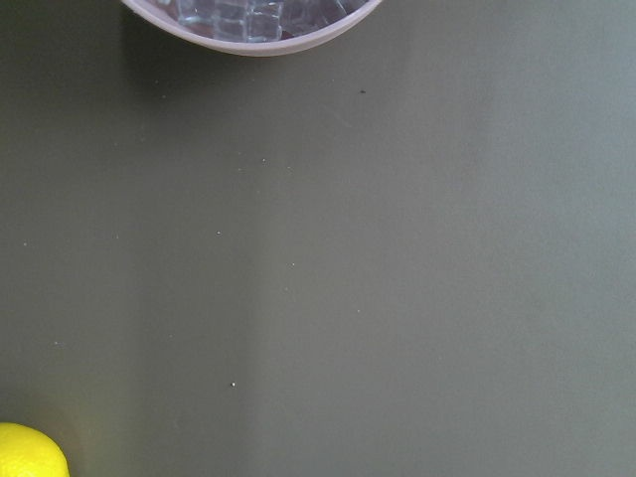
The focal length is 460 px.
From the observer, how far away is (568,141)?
1.065 ft

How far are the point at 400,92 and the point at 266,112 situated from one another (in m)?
0.096

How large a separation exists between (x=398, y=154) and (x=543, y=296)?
148 mm

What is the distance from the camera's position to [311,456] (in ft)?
1.161

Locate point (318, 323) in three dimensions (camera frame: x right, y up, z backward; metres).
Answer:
(-0.001, -0.065, -0.343)

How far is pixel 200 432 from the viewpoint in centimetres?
35.5

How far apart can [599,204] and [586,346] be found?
105 millimetres

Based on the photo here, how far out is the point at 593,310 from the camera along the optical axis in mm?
336

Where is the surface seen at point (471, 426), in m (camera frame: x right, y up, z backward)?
(0.115, -0.144, -0.348)

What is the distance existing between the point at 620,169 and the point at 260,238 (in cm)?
26.2

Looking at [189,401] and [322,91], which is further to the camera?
[189,401]

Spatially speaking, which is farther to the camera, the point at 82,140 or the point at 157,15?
the point at 82,140

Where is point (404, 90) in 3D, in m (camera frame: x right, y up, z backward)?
(0.061, 0.103, -0.325)

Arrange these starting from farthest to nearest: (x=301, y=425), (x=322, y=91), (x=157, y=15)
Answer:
(x=301, y=425) > (x=322, y=91) > (x=157, y=15)

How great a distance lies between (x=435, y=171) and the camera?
0.330 metres

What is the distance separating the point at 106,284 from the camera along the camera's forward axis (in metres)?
0.345

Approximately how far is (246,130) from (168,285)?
129 millimetres

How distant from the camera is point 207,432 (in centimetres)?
35.5

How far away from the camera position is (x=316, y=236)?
337mm

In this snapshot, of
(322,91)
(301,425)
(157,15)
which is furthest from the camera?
(301,425)

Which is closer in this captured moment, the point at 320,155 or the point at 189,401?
the point at 320,155

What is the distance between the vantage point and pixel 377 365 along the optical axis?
34.5cm

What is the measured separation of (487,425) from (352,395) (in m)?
0.105
